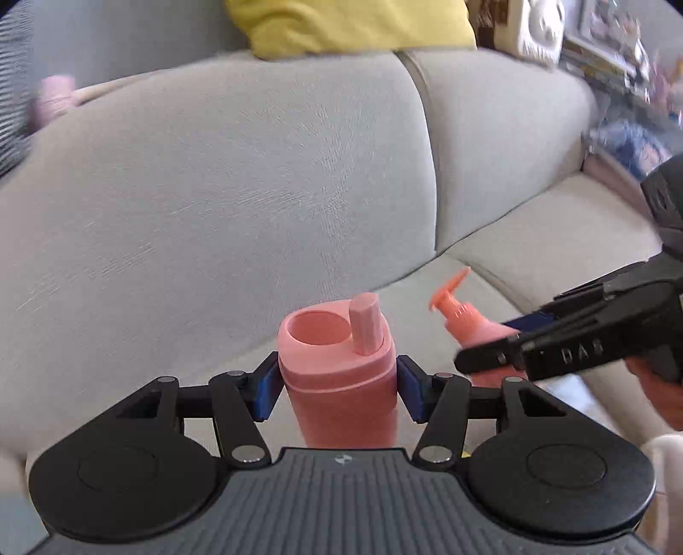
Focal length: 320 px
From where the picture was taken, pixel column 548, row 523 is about 3 centimetres away.
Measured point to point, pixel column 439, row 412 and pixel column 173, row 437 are 7 centimetres apart.
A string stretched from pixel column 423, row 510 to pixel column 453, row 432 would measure 3 centimetres.
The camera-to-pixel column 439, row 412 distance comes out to 8 centimetres.
